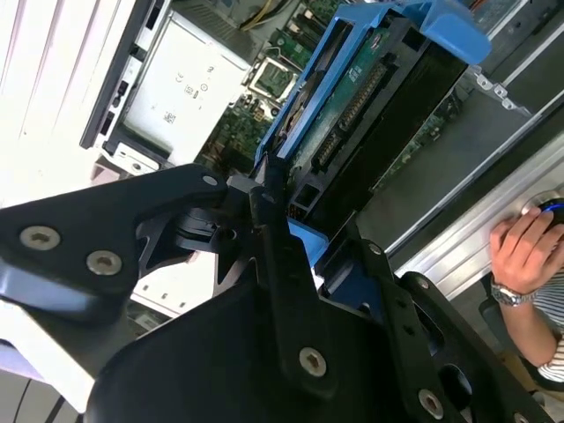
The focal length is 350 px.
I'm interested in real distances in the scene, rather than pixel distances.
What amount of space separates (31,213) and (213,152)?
1.284ft

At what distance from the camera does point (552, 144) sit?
49.7 centimetres

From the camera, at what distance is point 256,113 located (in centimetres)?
47.0

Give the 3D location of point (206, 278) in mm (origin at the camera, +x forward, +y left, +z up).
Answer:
(667, 141, -132)

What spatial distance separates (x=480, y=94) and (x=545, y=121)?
0.134m

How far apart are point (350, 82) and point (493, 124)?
319 mm

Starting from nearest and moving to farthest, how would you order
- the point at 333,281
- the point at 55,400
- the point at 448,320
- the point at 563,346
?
the point at 448,320 < the point at 333,281 < the point at 563,346 < the point at 55,400

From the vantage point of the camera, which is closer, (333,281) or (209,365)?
(209,365)

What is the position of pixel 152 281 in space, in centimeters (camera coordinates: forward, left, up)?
(67.9, 25.1, -14.2)

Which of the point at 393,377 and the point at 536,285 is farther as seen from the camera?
the point at 536,285

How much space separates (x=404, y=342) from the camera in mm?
83

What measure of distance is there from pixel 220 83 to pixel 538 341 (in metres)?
0.793

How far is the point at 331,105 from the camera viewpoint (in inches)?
5.31

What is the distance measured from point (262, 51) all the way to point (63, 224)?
384 mm

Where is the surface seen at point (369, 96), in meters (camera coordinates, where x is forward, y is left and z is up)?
(0.115, -0.029, 0.037)

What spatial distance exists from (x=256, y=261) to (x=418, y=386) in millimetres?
47

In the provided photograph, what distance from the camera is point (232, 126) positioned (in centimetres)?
48.2

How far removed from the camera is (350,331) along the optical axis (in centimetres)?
8.7

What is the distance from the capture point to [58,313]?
0.065m

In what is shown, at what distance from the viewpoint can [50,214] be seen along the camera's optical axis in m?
0.074

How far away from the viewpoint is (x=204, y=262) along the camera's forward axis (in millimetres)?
645

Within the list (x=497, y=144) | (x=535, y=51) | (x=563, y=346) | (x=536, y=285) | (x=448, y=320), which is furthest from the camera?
(x=563, y=346)

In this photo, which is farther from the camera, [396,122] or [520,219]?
[520,219]
